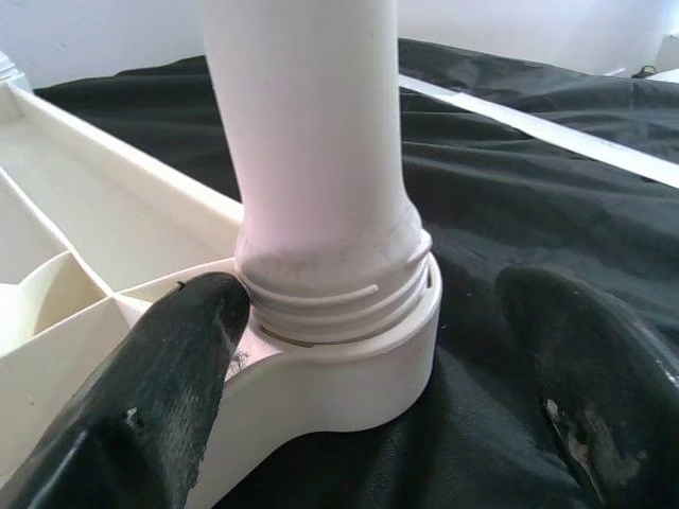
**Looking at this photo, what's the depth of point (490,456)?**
Approximately 4.4 in.

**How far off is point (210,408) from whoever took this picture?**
About 3.0 in from the camera.

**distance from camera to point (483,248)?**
Depth: 7.6 in.

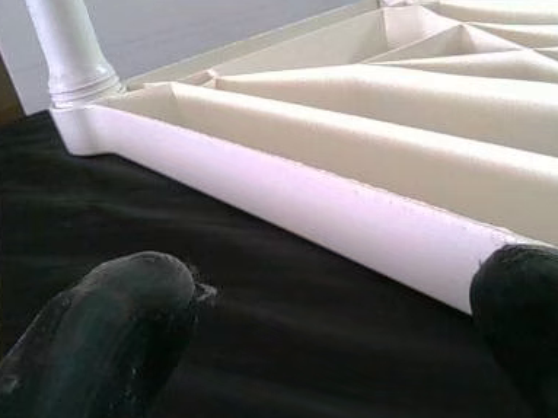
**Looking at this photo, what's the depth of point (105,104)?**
Approximately 16.3 in.

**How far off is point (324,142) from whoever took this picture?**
About 11.8 in from the camera.

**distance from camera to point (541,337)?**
Depth: 3.1 in.

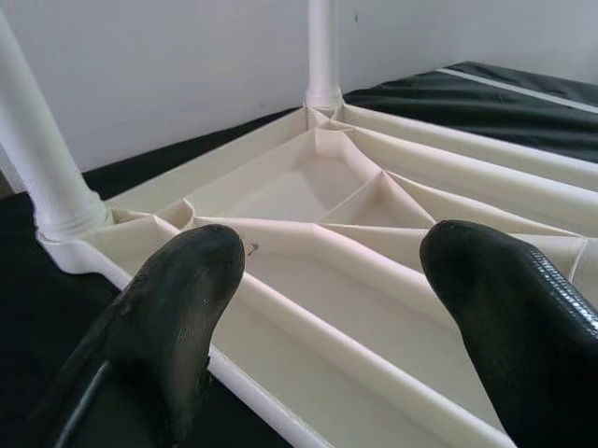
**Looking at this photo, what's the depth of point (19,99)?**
Approximately 9.3 in.

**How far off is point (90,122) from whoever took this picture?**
About 17.9 in from the camera.

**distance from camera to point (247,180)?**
Depth: 14.8 in.

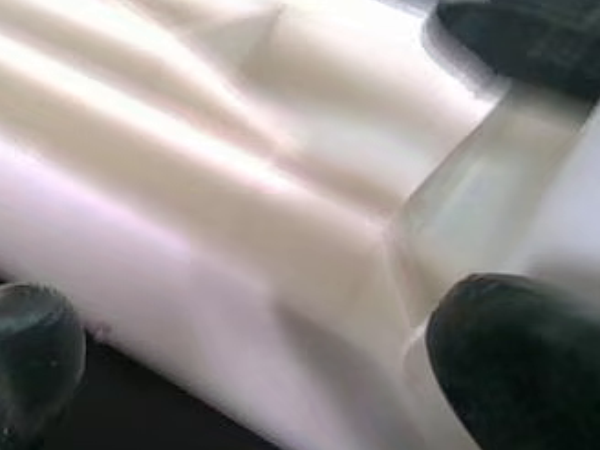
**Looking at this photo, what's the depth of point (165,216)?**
Approximately 6.7 in.

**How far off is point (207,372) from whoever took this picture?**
About 7.1 in from the camera.

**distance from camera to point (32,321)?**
Depth: 3.2 in.

